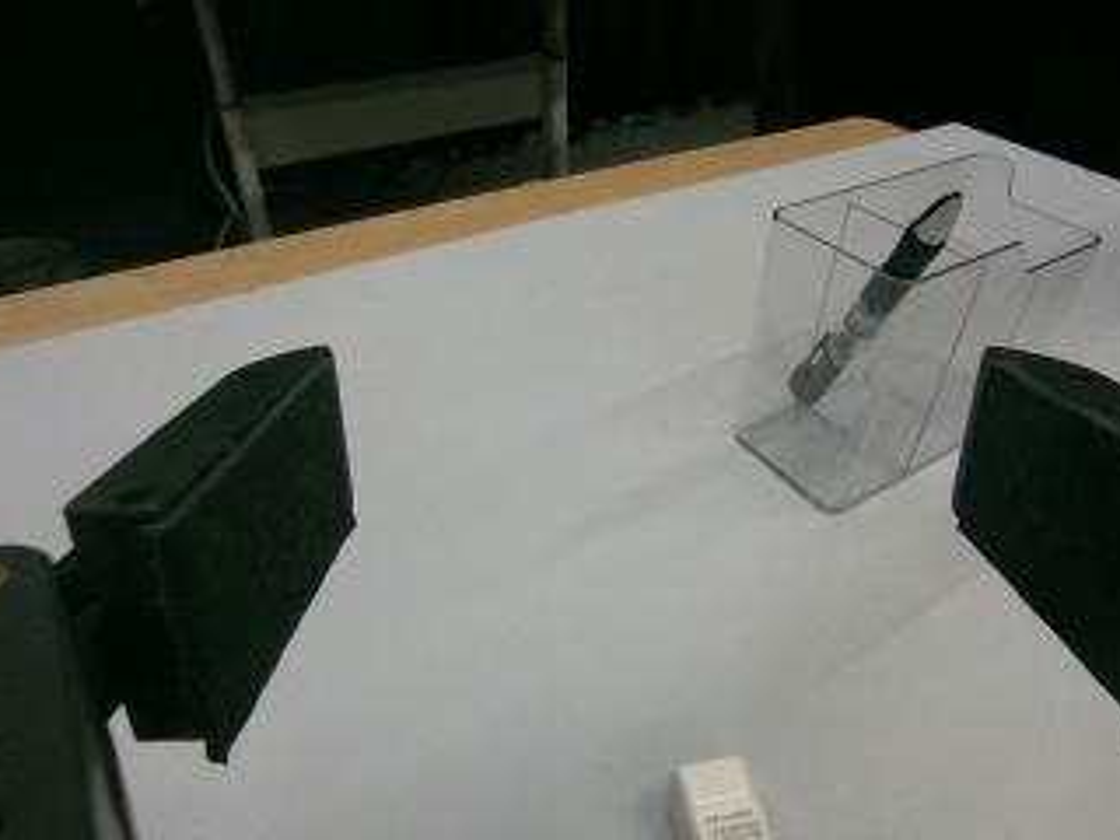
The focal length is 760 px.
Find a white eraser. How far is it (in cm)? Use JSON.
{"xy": [715, 796], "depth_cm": 19.1}
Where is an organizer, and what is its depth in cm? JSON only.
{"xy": [841, 446], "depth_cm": 27.6}
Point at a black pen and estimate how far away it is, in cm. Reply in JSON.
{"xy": [925, 236], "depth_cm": 21.4}
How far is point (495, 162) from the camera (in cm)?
238.1
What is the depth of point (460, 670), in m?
0.240
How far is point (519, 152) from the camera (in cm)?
245.4
